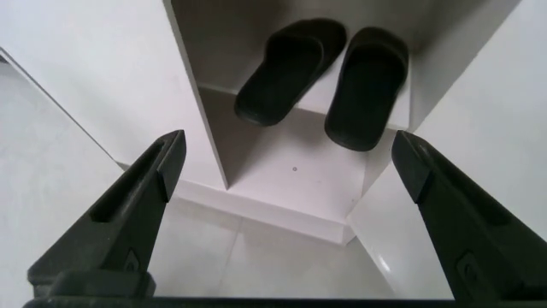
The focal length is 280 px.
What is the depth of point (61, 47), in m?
0.328
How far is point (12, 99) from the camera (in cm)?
87.7
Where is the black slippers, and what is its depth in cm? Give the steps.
Pixel: (367, 85)
Edges: (338, 79), (396, 100)
Size in pixels = sqrt((396 - 338)^2 + (100 - 79)^2) = 62 px
Actual size ≈ 8.4 cm
Depth = focal length * actual size / size in pixels = 280 * 8.4 / 62 = 37.9 cm
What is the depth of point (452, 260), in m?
0.086
